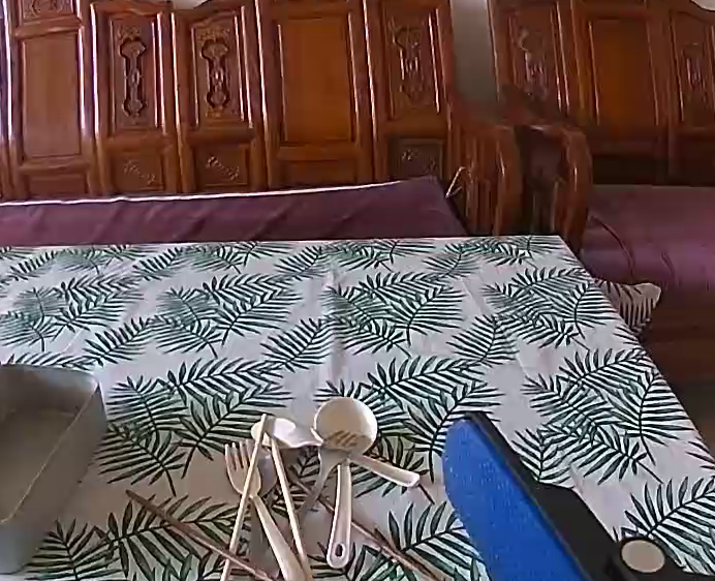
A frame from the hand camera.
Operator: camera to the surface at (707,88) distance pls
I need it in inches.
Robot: The camera is 58.3 inches from the surface at (707,88).
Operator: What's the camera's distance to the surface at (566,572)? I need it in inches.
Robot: Roughly 3.3 inches from the viewpoint.
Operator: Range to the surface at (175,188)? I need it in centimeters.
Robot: Close to 154.1 centimeters.
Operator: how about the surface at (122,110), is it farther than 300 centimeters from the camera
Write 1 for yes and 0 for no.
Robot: 0
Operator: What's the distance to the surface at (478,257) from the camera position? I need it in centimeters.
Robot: 89.0 centimeters or so.
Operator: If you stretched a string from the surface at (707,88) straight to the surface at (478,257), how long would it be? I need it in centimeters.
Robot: Just about 110.4 centimeters.
